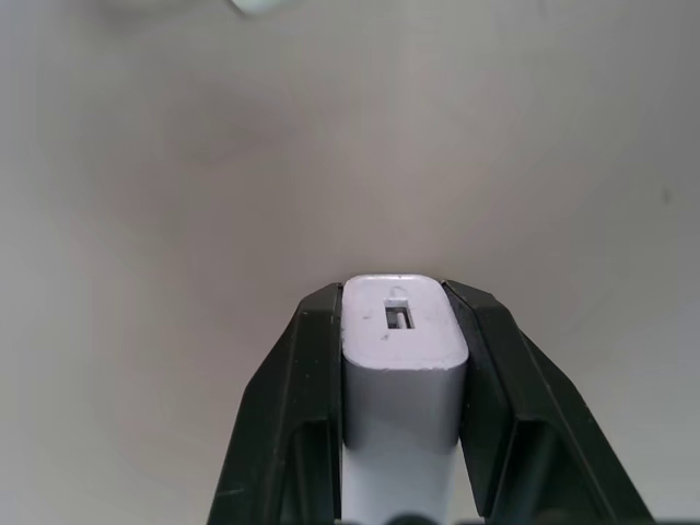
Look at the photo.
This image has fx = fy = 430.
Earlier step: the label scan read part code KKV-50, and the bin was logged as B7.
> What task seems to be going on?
Gripping a small object
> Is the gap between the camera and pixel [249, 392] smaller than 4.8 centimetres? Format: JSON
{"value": false}
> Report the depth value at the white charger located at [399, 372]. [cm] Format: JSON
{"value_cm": 7}
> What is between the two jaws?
A white, rounded block with a small rectangular slot is between the dark gripper jaws.
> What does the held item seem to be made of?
White plastic
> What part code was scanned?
The scanned part code was KKV-50.
